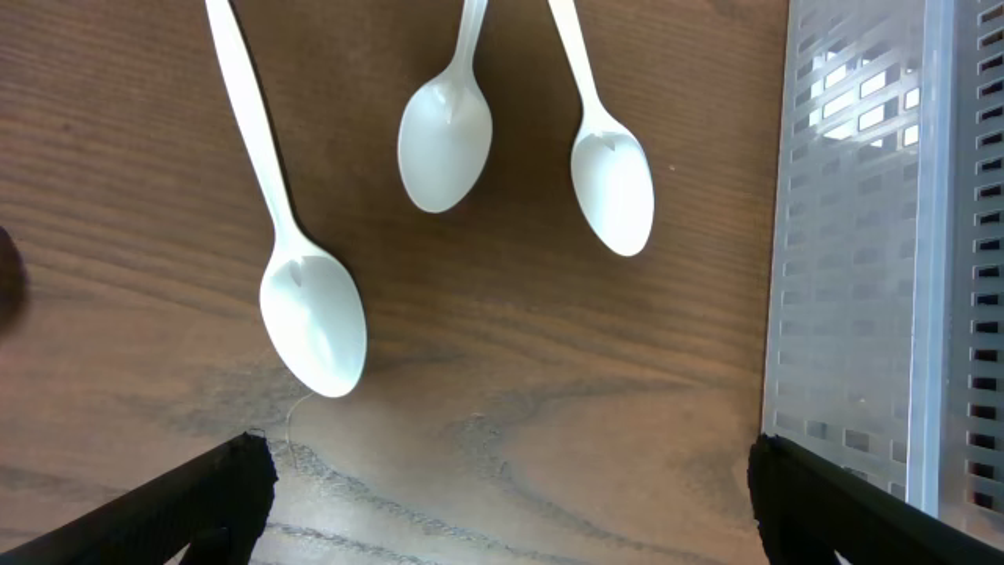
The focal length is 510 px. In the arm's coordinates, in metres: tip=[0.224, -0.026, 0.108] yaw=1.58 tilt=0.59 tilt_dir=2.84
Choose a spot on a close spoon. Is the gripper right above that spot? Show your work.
Close spoon: at (311, 305)
Where the gripper would land: (446, 392)
Offset right in the image ≈ -0.055 m
Offset up in the image ≈ 0.035 m
Image right, in the arm's axes = (cos(yaw), sin(yaw)) = (cos(1.58), sin(1.58)) = (-0.009, 1.000)
Image up, in the arm's axes = (-sin(yaw), cos(yaw)) = (-1.000, -0.009)
Move = offset right * image right + offset up * image up = -0.055 * (-0.009, 1.000) + 0.035 * (-1.000, -0.009) = (-0.035, -0.055) m
Target = tip + move = (0.224, -0.026) + (-0.035, -0.055) = (0.189, -0.081) m
Length of the move = sqrt((-0.035)^2 + (-0.055)^2) = 0.065 m
Lined up (within 0.02 m)? 0.065 >= 0.02, so no
